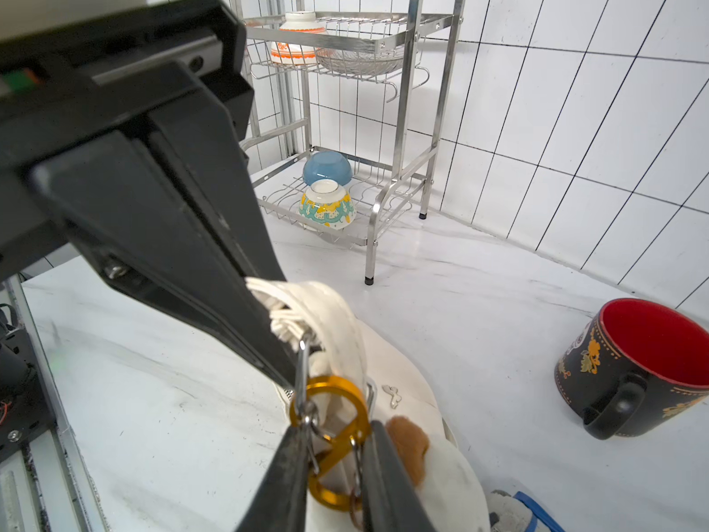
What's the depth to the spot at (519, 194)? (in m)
0.591 meters

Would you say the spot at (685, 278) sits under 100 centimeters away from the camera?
yes

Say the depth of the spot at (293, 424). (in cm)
8.8 centimeters

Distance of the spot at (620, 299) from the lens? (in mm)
359 millimeters

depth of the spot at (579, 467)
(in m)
0.343 meters

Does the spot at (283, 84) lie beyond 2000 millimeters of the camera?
no

